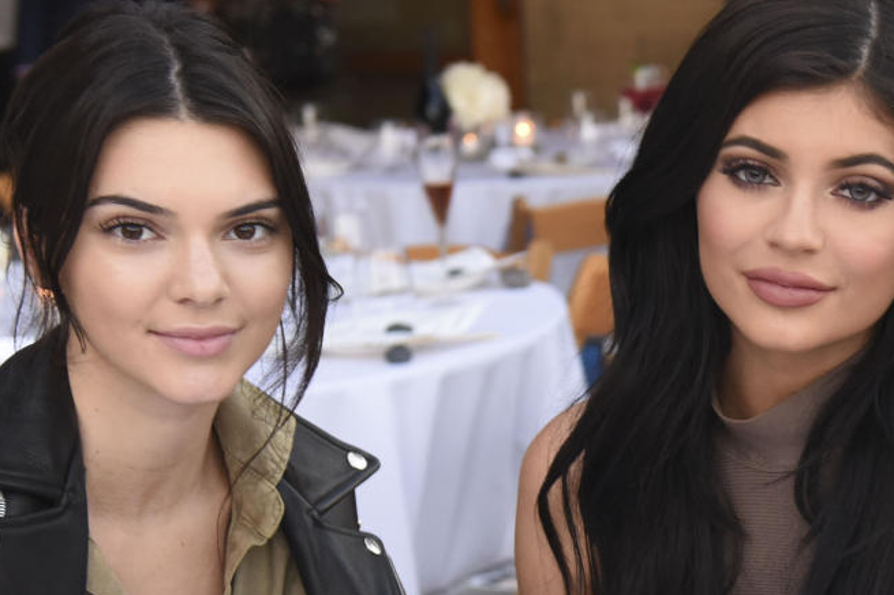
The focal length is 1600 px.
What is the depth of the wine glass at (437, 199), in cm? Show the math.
Edge pixels: (435, 134), (441, 253)
True span: about 26.8 cm
Span in pixels = sqrt((441 - 435)^2 + (253 - 134)^2) = 119 px
Distance from the camera = focal length * true span / span in pixels = 1600 * 26.8 / 119 = 360.3 cm
